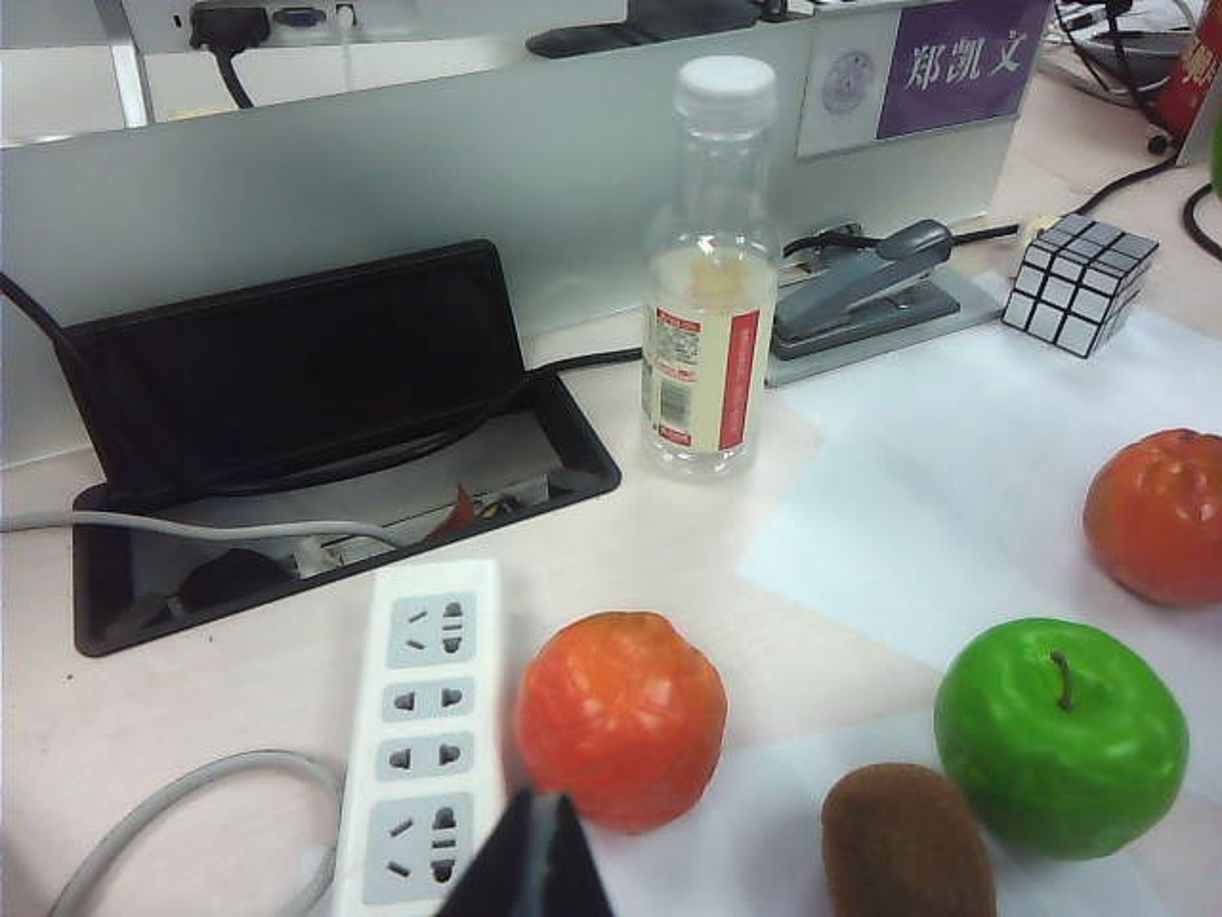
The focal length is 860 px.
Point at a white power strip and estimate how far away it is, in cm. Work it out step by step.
Position in the image: (422, 730)
Opposite edges: (352, 731), (500, 747)
Span in pixels = sqrt((500 - 352)**2 + (747 - 731)**2) = 149 px
Real span ~ 5.5 cm
Distance = focal length * real span / span in pixels = 860 * 5.5 / 149 = 31.7 cm
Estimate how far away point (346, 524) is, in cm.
42.2
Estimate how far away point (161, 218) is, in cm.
41.9
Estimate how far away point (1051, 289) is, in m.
0.532
